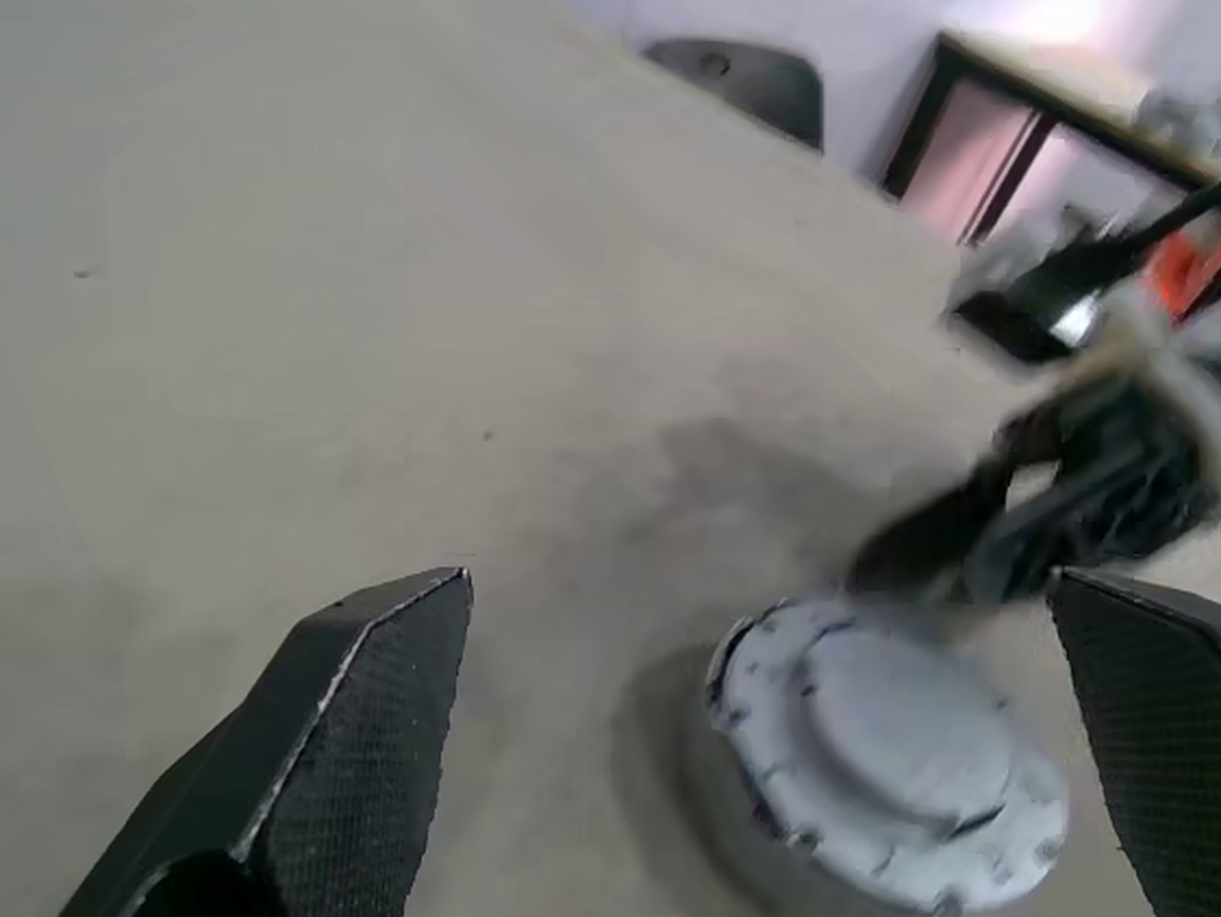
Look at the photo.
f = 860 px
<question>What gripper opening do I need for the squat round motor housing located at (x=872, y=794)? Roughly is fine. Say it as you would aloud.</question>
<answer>eight centimetres</answer>
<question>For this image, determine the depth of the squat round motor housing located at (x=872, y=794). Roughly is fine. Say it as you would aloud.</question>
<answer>nineteen centimetres</answer>
